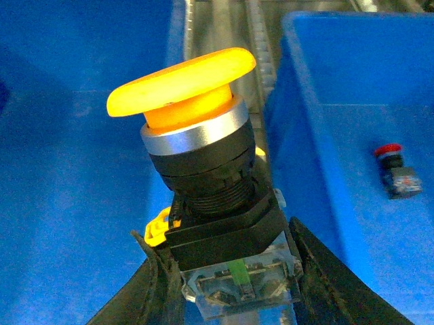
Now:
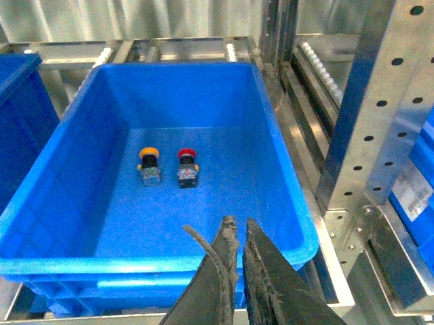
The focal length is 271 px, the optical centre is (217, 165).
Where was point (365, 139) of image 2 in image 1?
out of view
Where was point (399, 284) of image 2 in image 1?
out of view
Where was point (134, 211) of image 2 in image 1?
hidden
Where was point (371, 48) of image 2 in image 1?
out of view
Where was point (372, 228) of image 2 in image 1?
out of view
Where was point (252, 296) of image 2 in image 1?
on the gripper
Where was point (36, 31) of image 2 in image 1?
out of view
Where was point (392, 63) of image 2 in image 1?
out of view
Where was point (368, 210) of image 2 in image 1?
out of view
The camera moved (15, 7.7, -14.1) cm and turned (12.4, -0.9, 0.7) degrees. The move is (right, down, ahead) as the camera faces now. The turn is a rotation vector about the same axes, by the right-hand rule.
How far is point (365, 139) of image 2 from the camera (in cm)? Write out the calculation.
Match in image 1: out of view, so can't triangulate
Depth by eye ≈ 34.1 cm
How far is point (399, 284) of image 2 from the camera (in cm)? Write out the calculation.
Match in image 1: out of view, so can't triangulate
Depth by eye ≈ 40.9 cm
